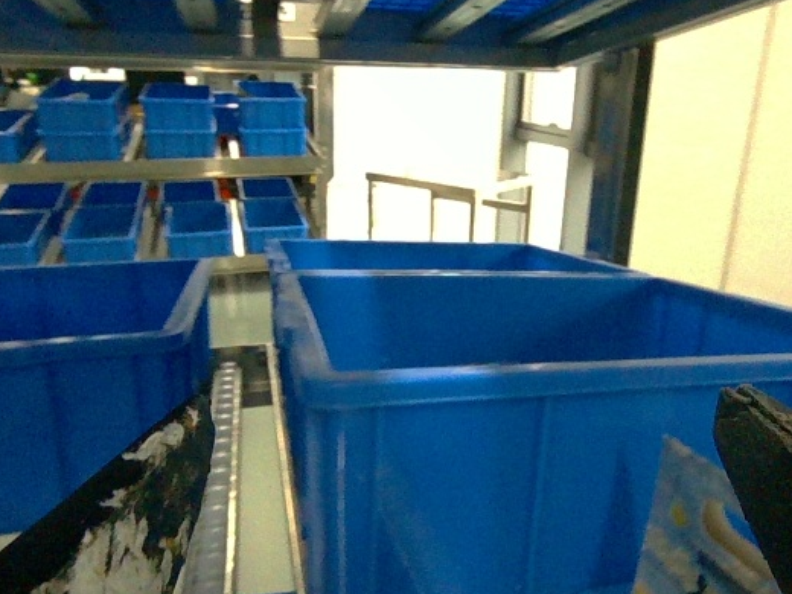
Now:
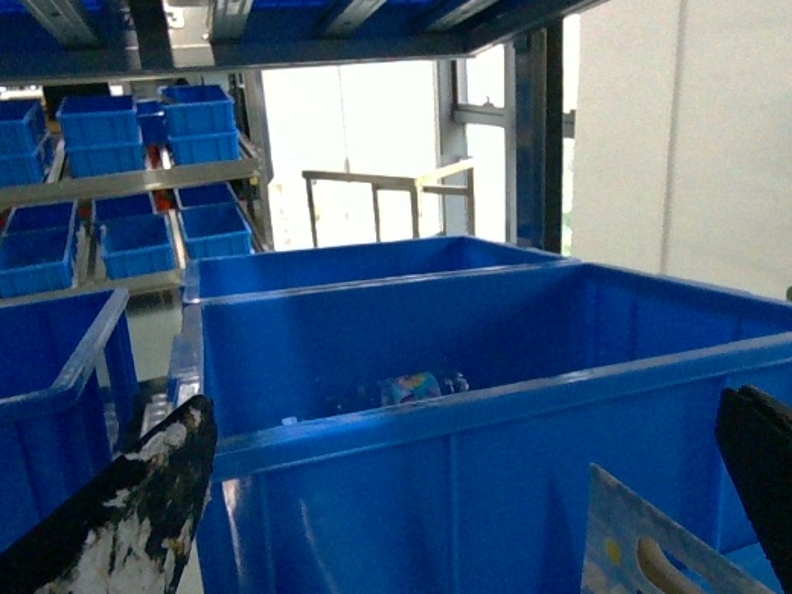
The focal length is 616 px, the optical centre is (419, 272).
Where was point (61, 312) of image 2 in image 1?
[149, 274]
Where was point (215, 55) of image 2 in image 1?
[321, 48]
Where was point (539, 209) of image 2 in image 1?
[611, 225]
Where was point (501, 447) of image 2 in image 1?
[589, 416]
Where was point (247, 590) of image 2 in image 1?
[353, 512]
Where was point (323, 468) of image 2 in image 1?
[433, 410]
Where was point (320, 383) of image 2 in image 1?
[392, 361]
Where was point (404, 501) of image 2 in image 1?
[497, 453]
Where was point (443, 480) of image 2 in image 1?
[534, 439]
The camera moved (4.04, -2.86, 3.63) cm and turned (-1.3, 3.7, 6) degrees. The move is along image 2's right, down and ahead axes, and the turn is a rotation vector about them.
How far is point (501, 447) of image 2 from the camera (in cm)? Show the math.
In image 1: (589, 416)
Lens distortion: small
With the camera's turn undone = (589, 416) rotated by (1.3, -3.7, -6) degrees = (559, 383)
Parallax in y = 383 - 447 = -64 px
Pixels from centre = 383 - 272 = 111 px
Depth = (focal length × move down - pixels from centre × move ahead) / parallax = (616 × (-2.86) - 111 × 3.63) / (-64) = (-1761.76 - 402.93) / (-64) = -2164.69 / (-64) = 33.8 cm
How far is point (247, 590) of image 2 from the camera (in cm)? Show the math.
In image 1: (353, 512)
Lens distortion: small
With the camera's turn undone = (353, 512) rotated by (1.3, -3.7, -6) degrees = (338, 505)
Parallax in x = 338 - 247 = 91 px
Pixels from centre = 338 - 419 = -81 px
Depth = (focal length × move right - pixels from centre × move ahead) / parallax = (616 × 4.04 - (-81) × 3.63) / 91 = (2488.64 - (-294.03)) / 91 = 2782.67 / 91 = 30.6 cm
